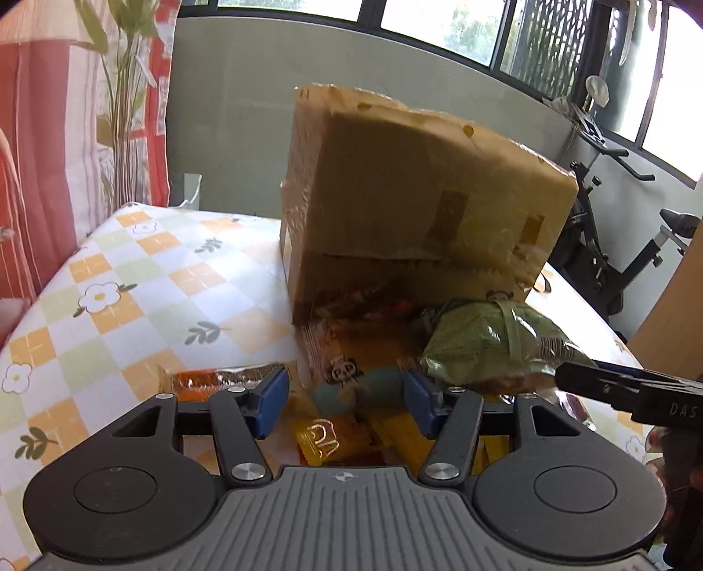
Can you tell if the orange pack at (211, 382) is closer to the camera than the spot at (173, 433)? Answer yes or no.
no

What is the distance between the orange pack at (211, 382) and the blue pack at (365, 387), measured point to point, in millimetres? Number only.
119

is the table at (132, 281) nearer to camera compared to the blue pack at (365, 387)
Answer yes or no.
no

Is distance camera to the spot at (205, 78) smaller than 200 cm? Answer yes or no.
yes

